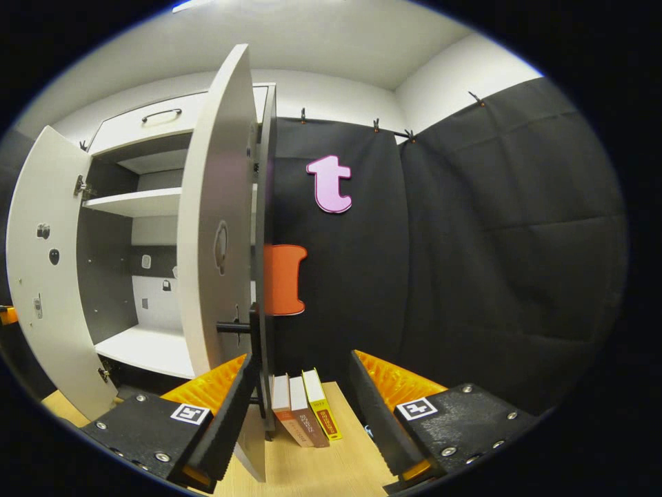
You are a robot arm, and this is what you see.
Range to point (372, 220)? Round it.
Depth: 86cm.
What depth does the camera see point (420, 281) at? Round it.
Around 83cm.
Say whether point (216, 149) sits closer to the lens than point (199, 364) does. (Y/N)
N
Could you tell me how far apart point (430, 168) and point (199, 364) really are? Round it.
That's roughly 105cm.
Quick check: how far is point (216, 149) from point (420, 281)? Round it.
Around 86cm, point to point.
